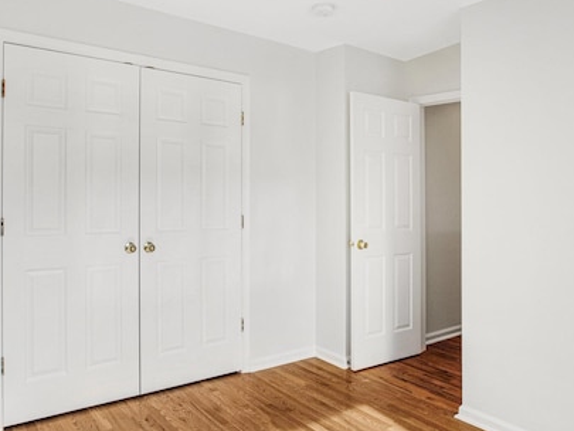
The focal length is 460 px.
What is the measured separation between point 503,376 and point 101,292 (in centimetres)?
234

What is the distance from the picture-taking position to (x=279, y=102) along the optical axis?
353 centimetres

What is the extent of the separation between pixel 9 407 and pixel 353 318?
227 cm

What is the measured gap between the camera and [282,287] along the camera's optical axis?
3.59 m

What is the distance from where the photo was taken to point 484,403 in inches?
107

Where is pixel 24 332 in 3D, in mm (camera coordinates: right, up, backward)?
(-1433, -637, -2428)

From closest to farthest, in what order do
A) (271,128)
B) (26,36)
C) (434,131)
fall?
(26,36)
(271,128)
(434,131)

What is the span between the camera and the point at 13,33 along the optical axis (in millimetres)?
2355

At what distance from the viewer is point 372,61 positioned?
3.72 m

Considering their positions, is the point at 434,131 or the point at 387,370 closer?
the point at 387,370

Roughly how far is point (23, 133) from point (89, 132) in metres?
0.35

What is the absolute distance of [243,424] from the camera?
8.46 ft

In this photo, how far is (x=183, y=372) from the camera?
306 centimetres

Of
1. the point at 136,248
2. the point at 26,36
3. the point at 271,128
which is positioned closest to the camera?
the point at 26,36

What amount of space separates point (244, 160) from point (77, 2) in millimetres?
1432

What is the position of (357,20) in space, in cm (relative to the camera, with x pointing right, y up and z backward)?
(46, 129, -309)

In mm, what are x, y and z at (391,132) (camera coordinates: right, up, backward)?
(809, 650, -3674)

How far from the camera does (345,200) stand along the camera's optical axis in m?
3.55

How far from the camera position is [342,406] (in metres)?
2.87

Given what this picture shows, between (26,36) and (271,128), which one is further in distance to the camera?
(271,128)

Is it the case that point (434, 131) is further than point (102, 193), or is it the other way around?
point (434, 131)

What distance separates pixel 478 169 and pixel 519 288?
70 centimetres

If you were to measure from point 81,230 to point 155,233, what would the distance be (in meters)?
0.46
